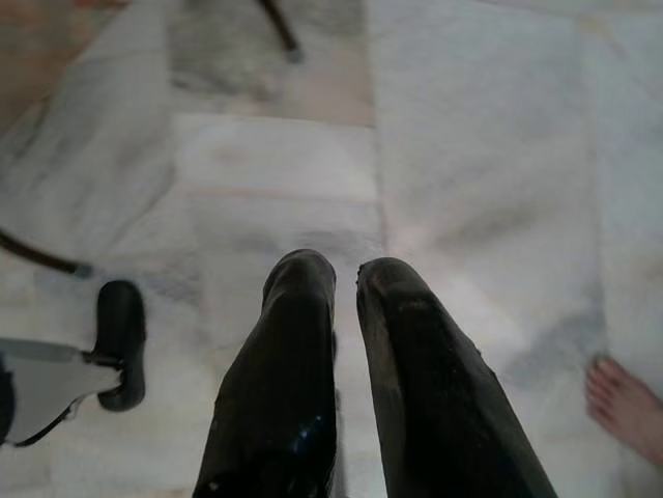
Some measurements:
**Question:** Is the surface at x=260, y=170 out past 100cm from the camera? Answer yes or no.
**Answer:** no

**Question:** Please report the distance between the lens and the surface at x=310, y=65.
**Answer:** Roughly 63.4cm.

**Question:** Could you estimate how far the surface at x=156, y=258 is from the camera?
**Answer:** Close to 64.6cm.

**Question:** what is distance of the surface at x=471, y=296 to the camera
**Answer:** Looks like 64.0cm.

**Question:** Please tell me the depth of the surface at x=509, y=220 as seen from the camera.
**Answer:** It's about 63.8cm away.

